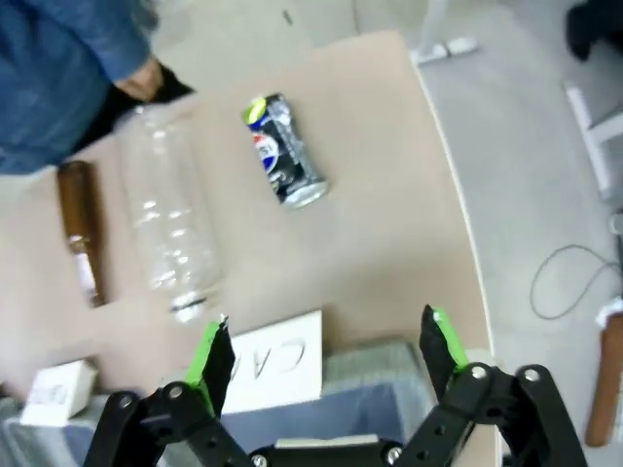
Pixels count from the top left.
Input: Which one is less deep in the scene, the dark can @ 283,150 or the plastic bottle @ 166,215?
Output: dark can
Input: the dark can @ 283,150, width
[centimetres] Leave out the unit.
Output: 4.4
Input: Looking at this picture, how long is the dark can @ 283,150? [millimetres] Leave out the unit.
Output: 122
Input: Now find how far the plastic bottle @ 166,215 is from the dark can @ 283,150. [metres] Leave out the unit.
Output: 0.169
